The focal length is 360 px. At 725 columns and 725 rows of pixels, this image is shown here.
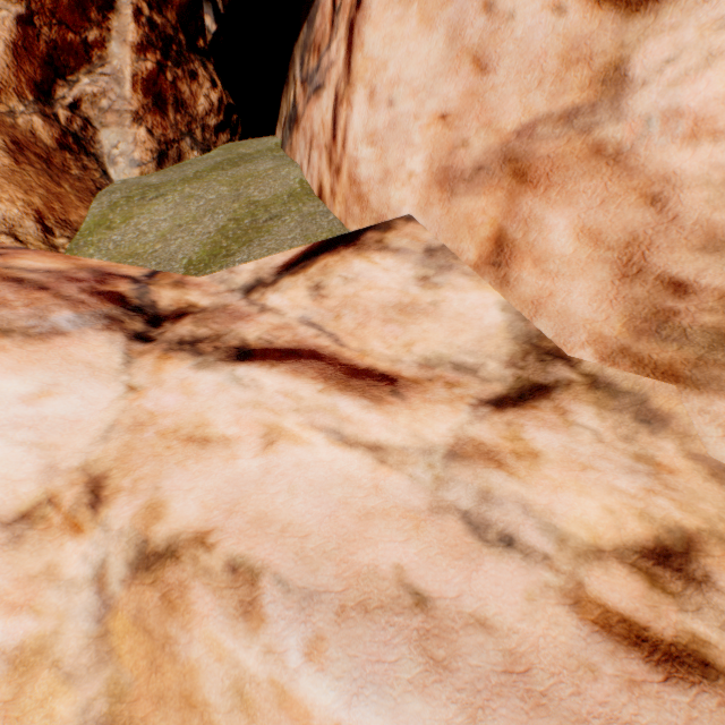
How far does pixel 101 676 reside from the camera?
2027 millimetres

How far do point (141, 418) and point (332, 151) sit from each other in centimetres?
558

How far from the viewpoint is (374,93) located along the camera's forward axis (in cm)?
507

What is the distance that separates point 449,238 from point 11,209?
7.30 metres

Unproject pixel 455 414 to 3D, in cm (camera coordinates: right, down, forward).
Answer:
(77, 42, 298)

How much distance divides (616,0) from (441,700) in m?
4.74

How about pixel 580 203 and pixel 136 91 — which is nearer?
pixel 580 203

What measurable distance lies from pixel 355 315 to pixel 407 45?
3521mm

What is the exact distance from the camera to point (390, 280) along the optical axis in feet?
13.5

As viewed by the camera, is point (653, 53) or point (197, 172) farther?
point (197, 172)

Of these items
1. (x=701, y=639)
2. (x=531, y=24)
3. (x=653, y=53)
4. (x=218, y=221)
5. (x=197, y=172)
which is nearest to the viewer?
(x=701, y=639)

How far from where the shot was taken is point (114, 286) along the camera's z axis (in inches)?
158

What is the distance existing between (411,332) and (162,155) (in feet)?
31.7

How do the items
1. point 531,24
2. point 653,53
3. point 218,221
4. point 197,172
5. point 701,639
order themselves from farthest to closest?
point 197,172
point 218,221
point 531,24
point 653,53
point 701,639

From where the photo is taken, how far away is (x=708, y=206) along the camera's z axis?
8.01ft

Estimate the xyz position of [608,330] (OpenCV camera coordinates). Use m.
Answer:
(2.03, -0.27, 2.99)

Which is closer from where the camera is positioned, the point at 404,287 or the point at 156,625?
the point at 156,625

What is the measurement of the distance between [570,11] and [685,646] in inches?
175

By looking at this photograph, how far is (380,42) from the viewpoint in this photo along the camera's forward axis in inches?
192

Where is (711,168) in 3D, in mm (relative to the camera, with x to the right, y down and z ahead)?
(2335, -1298, 2422)

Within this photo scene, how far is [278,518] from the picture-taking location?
7.39 ft

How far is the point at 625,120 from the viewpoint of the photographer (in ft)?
9.07

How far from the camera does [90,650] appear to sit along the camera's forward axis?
2078mm
